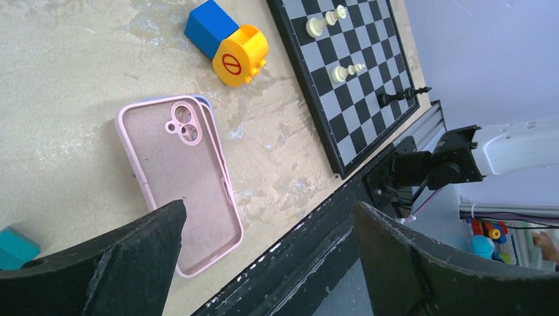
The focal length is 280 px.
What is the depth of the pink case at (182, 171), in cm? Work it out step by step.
Real size ≈ 15.4 cm
Opposite edges: (157, 99), (214, 262)
Size in the image = √((214 - 157)² + (262 - 99)²) = 173 px
Distance = focal length × real size / size in the image = 280 × 15.4 / 173 = 24.9 cm
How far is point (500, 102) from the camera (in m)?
0.63
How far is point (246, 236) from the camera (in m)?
0.32
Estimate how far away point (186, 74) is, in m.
0.29
